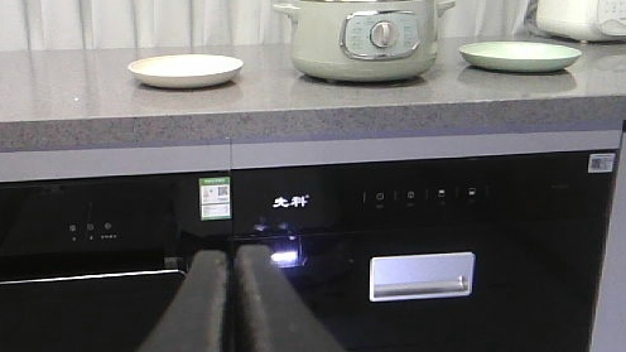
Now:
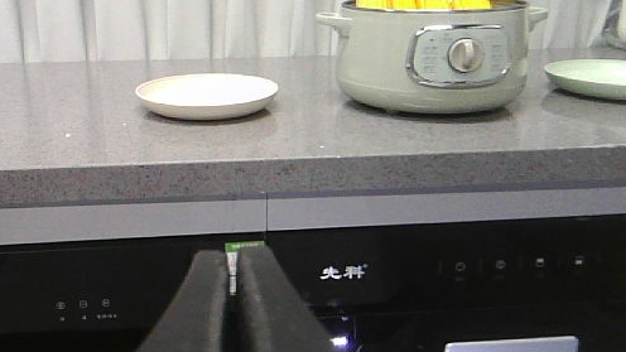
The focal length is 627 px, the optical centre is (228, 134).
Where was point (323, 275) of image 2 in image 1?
[275, 204]
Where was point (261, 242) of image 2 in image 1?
[227, 179]
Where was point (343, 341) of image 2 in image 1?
[293, 256]
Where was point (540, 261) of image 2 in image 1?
[442, 192]
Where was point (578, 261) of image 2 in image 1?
[471, 192]
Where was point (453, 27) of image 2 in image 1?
[377, 12]
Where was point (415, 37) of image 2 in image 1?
[346, 20]
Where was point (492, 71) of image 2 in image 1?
[405, 46]
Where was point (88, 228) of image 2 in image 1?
[94, 167]
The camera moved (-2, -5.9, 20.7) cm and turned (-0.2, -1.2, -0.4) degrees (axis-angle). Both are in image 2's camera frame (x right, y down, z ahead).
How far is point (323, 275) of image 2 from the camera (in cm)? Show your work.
Same point in image 1: (275, 204)
Lens distortion: small
Without the rotation = (275, 204) rotated by (0.2, 1.2, 0.4) degrees = (288, 202)
Disparity in y = 202 - 275 = -73 px
Pixels from centre = 202 - 134 = 68 px
Depth = (focal length × move down - pixels from centre × move ahead) / disparity = (627 × (-5.9) - 68 × 20.7) / (-73) = (-3699.3 - 1407.6) / (-73) = -5106.9 / (-73) = 70.0 cm
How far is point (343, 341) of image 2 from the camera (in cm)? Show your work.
Same point in image 1: (293, 256)
Lens distortion: small
Without the rotation = (293, 256) rotated by (0.2, 1.2, 0.4) degrees = (305, 255)
Disparity in y = 255 - 341 = -86 px
Pixels from centre = 255 - 134 = 121 px
Depth = (focal length × move down - pixels from centre × move ahead) / disparity = (627 × (-5.9) - 121 × 20.7) / (-86) = (-3699.3 - 2504.7) / (-86) = -6204 / (-86) = 72.1 cm
